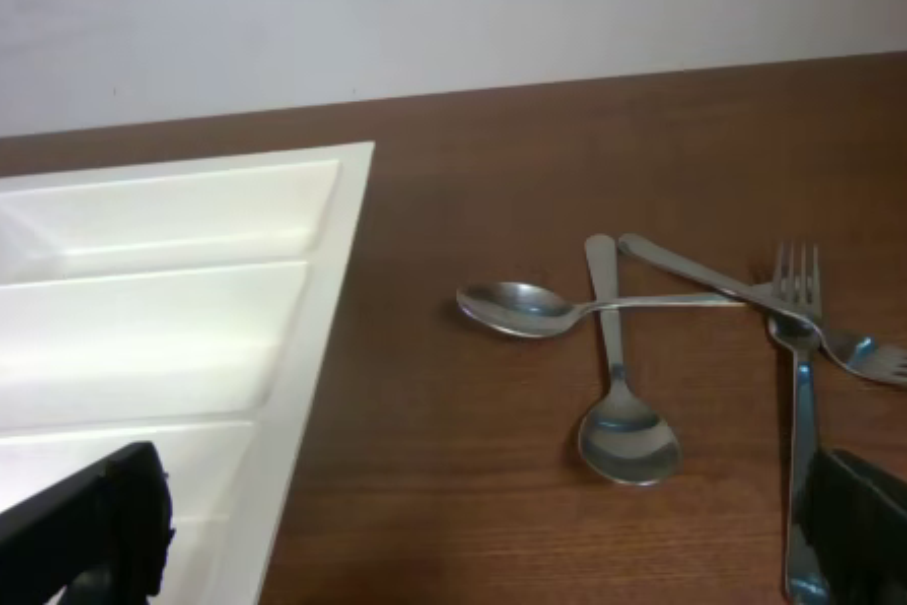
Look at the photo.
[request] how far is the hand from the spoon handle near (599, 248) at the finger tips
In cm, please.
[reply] about 31.0cm
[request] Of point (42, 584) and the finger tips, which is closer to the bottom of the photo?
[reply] point (42, 584)
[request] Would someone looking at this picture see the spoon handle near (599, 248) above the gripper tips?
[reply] yes
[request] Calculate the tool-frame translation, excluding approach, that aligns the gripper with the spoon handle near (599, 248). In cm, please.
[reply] 6.8cm to the right; 9.9cm down
